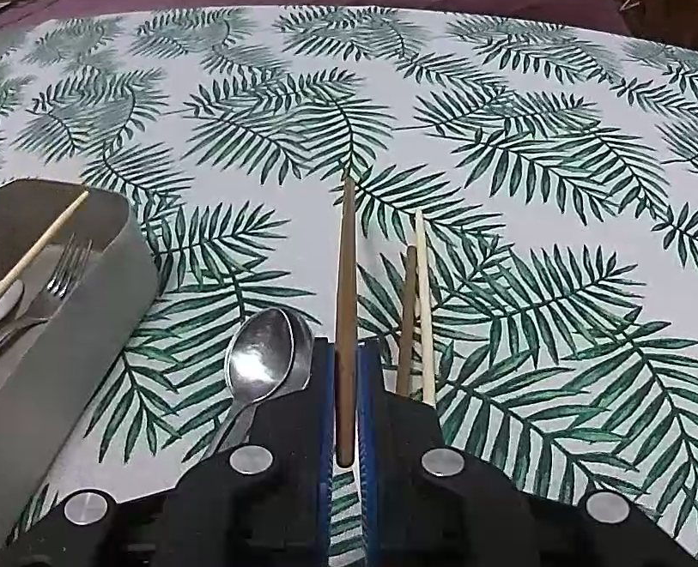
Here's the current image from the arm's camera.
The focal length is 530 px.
camera range to pixel (356, 162) ... 14 in
depth of pixel (322, 164) ... 14 in
pixel (518, 143) depth ... 15 in
range to pixel (529, 505) ... 3 in
camera range to pixel (199, 520) ... 3 in
camera-to-pixel (561, 48) distance ... 20 in
viewer distance to pixel (212, 404) ... 9 in
